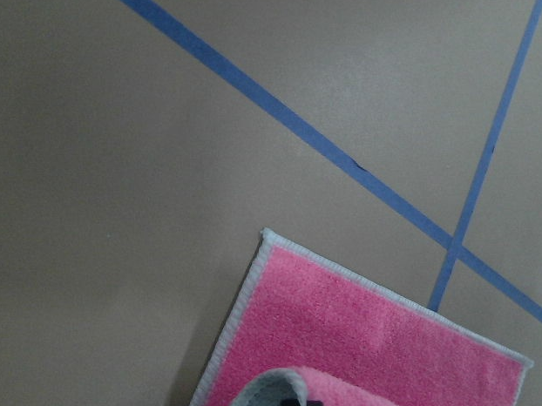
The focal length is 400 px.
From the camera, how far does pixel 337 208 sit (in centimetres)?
23.2

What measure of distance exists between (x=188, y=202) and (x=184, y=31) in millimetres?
85

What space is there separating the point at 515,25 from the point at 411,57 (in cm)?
11.7

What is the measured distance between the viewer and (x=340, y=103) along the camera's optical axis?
23.9cm

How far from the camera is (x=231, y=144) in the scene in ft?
0.68

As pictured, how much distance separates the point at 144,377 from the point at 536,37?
0.37m

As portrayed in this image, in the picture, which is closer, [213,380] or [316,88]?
[213,380]

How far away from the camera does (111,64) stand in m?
0.19

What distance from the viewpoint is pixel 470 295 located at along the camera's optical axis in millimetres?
271

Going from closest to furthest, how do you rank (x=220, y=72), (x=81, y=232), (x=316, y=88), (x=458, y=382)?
(x=81, y=232) < (x=220, y=72) < (x=316, y=88) < (x=458, y=382)

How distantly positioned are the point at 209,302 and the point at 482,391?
198 mm

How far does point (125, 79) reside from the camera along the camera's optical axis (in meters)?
0.19

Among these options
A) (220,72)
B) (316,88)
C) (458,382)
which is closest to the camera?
(220,72)

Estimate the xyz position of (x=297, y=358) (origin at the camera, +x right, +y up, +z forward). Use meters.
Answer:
(0.014, -0.082, 0.212)

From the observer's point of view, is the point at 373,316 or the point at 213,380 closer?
the point at 213,380

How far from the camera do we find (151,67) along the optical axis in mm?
194

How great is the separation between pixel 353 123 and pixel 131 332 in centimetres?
16.5

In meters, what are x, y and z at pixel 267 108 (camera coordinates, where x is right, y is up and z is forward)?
(-0.002, 0.051, 0.218)

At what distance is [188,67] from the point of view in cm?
20.2

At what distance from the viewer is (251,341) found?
0.667 feet

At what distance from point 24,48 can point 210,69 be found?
0.08 m

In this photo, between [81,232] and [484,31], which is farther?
[484,31]

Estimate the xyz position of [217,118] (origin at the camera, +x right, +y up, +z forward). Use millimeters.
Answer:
(-27, 43, 206)
